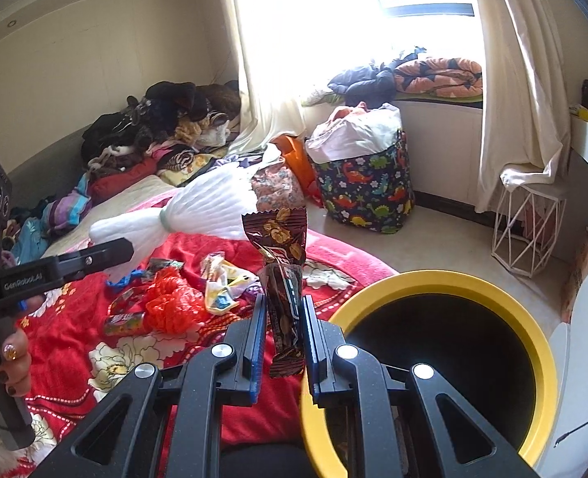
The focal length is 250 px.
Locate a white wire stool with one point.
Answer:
[528, 226]

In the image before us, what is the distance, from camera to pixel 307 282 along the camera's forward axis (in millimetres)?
340

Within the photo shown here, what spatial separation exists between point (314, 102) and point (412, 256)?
1.24 meters

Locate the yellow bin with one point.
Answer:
(540,373)

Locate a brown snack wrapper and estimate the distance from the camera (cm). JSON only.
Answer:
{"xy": [281, 267], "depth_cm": 11.5}

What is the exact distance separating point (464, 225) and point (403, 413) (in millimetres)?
1462

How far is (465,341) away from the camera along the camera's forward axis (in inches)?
9.79

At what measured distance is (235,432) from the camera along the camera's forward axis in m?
0.19

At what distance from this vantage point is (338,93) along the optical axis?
57.16 inches

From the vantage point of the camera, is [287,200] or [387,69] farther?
[287,200]

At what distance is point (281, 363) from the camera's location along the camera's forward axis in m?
0.11

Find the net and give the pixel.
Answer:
(203,209)

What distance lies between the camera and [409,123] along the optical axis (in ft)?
3.94

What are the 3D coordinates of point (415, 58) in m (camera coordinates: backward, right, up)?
(-1.046, 0.717, 1.041)

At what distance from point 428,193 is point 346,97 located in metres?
0.77

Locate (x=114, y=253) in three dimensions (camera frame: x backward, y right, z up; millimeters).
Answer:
(-149, -130, -11)

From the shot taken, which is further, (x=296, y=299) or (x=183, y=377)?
(x=296, y=299)

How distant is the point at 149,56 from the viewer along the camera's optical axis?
1.75m

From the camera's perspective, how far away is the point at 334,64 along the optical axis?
156.7 cm

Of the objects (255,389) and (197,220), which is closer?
(255,389)

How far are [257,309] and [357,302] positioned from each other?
0.17 metres
